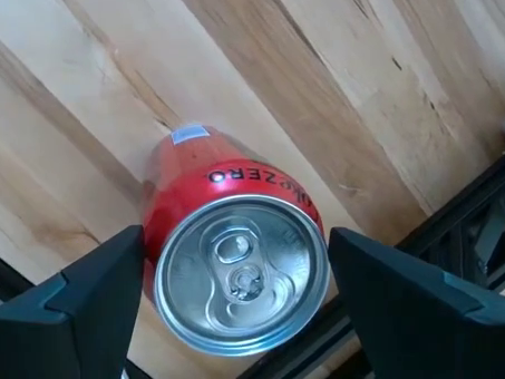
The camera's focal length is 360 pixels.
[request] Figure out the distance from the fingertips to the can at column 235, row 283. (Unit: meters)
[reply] 0.013 m
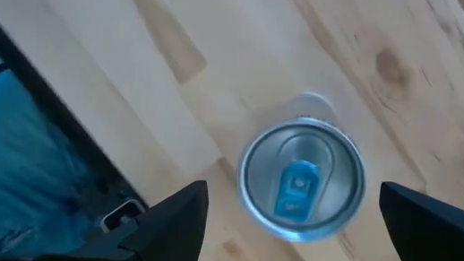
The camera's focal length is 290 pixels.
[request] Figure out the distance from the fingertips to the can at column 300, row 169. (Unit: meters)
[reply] 0.012 m
